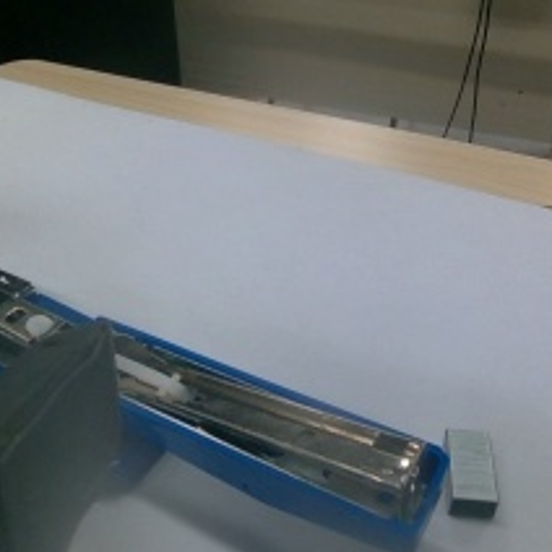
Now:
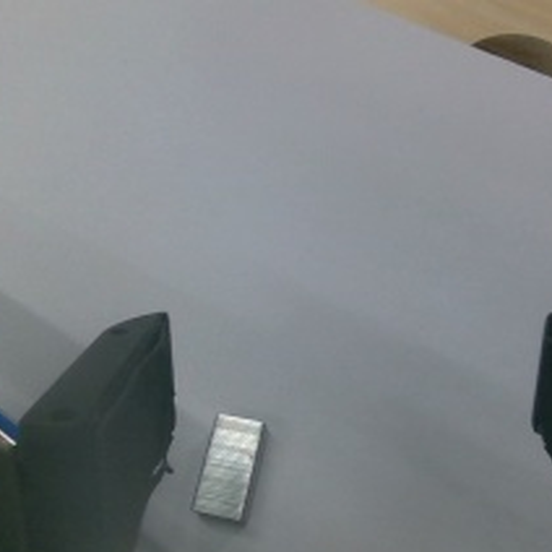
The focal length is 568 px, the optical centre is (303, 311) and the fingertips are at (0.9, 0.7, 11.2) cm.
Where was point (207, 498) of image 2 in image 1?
[463, 489]
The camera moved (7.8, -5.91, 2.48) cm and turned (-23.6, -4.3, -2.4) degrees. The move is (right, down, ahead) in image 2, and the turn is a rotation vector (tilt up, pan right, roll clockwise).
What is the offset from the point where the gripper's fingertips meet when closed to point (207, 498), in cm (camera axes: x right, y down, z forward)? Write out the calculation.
Match in image 1: (463, 489)
Lens distortion: small
Without the rotation = (463, 489) rotated by (23.6, 4.3, 2.4) degrees = (500, 258)
Parallax in x = 500 - 207 = 293 px
Pixels from centre = 500 - 303 = 197 px
Depth = (focal length × move right - pixels from centre × move ahead) / parallax = (568 × 7.8 - 197 × 2.48) / 293 = (4430.4 - 488.56) / 293 = 3941.84 / 293 = 13.5 cm
Right of the camera = (x - centre x) × depth / focal length = (207 - 303) × 13.5 / 568 = -2.3 cm
Down from the camera = (y - centre y) × depth / focal length = (498 - 311) × 13.5 / 568 = 4.4 cm
Offset = (right, down, depth) - fingertips = (-2.3, 4.4, 13.5) - (0.9, 0.7, 11.2) = (-3.2, 3.7, 2.3) cm
Between the fingers? no
